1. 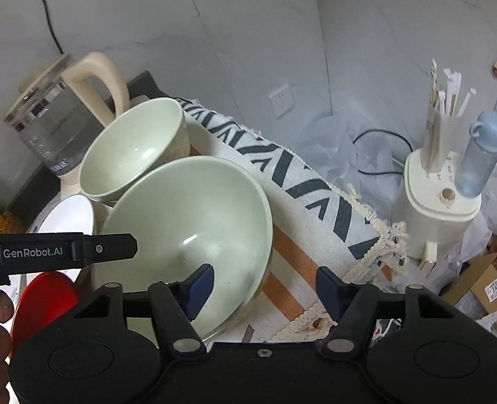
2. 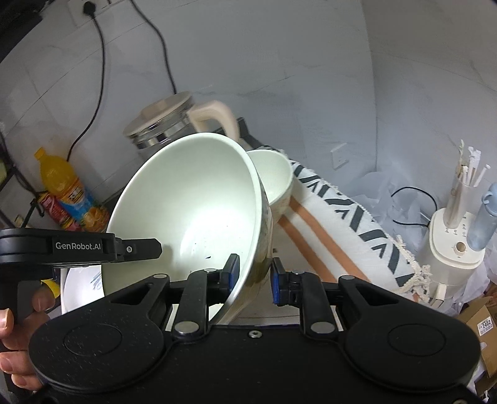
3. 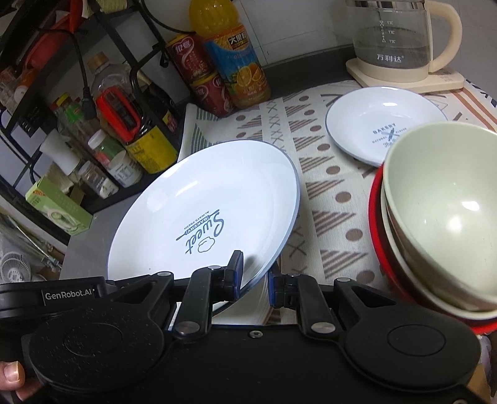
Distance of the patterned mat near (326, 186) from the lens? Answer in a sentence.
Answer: The camera is separated from the patterned mat near (326, 186) by 25.9 cm.
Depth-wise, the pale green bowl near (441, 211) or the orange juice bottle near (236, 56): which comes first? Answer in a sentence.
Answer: In the depth comparison of the pale green bowl near (441, 211) and the orange juice bottle near (236, 56), the closer one is the pale green bowl.
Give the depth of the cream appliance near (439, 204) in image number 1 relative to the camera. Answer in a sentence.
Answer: The distance from the camera to the cream appliance near (439, 204) in image number 1 comes out to 43.9 cm.
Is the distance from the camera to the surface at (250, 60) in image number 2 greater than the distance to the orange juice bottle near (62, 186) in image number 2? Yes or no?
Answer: Yes.
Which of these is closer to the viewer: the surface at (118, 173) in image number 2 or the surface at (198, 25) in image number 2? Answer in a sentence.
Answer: Looking at the surface at (118, 173) in image number 2 and the surface at (198, 25) in image number 2, what sits nearer the lens is the surface at (198, 25) in image number 2.
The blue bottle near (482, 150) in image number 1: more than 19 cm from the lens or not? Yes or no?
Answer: Yes.
